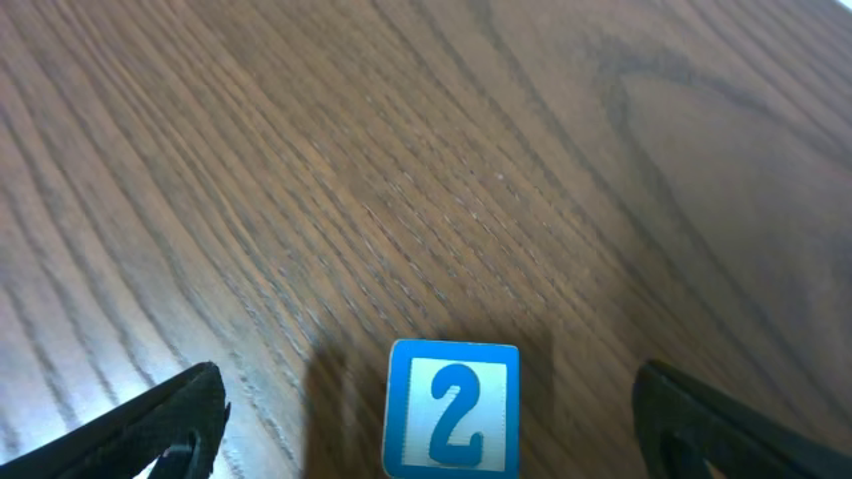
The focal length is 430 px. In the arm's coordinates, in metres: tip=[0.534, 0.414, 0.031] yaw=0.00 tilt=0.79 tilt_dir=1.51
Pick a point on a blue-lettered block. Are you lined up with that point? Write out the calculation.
Blue-lettered block: pixel (454, 379)
Where the gripper would land if lowered straight down: (420, 396)
Gap right in the image ≈ 0.008 m
Gap up in the image ≈ 0.003 m
Image right, in the arm's axes = (cos(yaw), sin(yaw)) = (cos(0.00), sin(0.00)) = (1.000, 0.000)
Image up, in the arm's axes = (-sin(yaw), cos(yaw)) = (0.000, 1.000)
Move = gap right × image right + gap up × image up = 0.008 × (1.000, 0.000) + 0.003 × (0.000, 1.000) = (0.008, 0.003) m
Goal = tip + move = (0.534, 0.414) + (0.008, 0.003) = (0.542, 0.417) m
Length of the move = √(0.008² + 0.003²) = 0.009 m
Lined up (within 0.02 m)? 0.009 < 0.02, so yes
